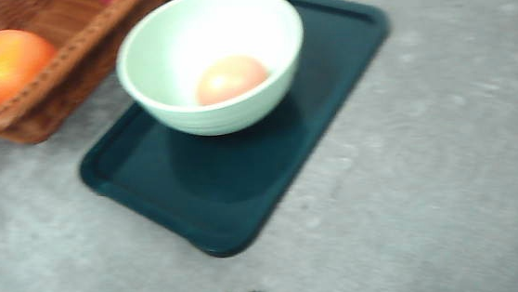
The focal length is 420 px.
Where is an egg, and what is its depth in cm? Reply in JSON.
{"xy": [235, 74], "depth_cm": 30.4}
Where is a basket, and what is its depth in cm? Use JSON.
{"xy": [86, 30], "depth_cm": 33.8}
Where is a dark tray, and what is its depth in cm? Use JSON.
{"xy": [212, 188], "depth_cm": 30.9}
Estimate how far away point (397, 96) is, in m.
0.33
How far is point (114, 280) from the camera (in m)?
0.29
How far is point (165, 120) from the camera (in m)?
0.30
